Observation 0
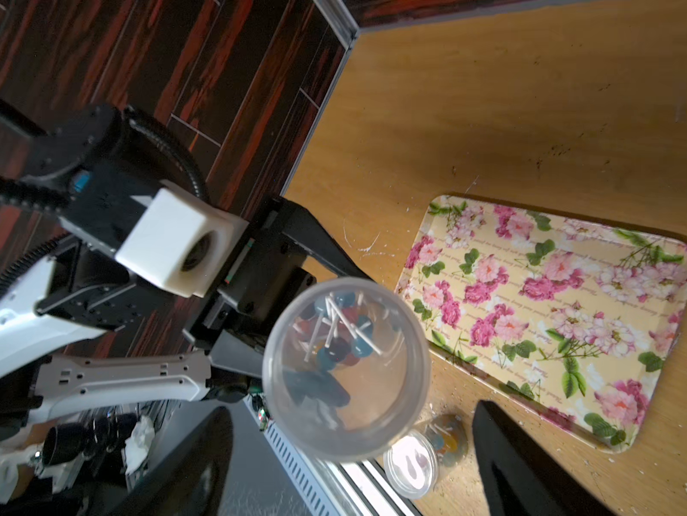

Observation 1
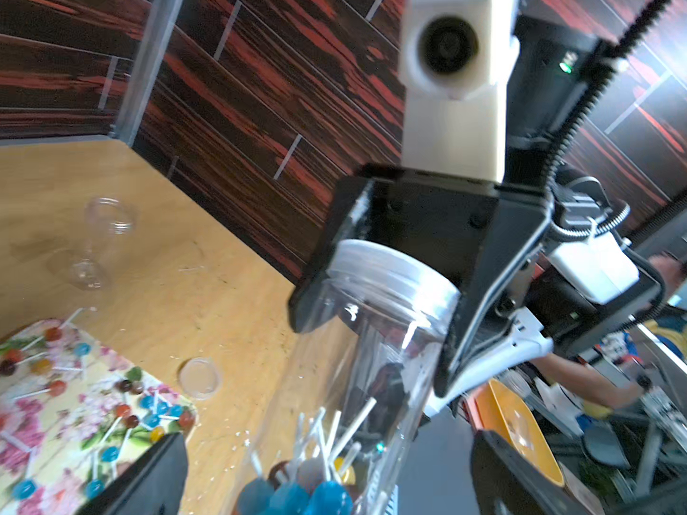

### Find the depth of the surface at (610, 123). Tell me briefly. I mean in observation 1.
623 millimetres from the camera.

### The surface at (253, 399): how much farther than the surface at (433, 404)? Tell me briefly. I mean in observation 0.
Looks like 199 millimetres.

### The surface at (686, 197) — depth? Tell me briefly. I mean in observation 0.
Roughly 291 millimetres.

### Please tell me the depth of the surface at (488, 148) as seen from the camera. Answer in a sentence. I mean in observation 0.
Its depth is about 435 millimetres.

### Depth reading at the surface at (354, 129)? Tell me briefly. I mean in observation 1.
Close to 674 millimetres.

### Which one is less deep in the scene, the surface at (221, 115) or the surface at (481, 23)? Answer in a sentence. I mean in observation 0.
The surface at (481, 23) is closest.

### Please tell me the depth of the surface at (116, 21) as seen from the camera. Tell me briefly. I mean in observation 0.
Roughly 494 millimetres.

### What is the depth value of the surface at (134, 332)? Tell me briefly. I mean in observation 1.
Close to 417 millimetres.

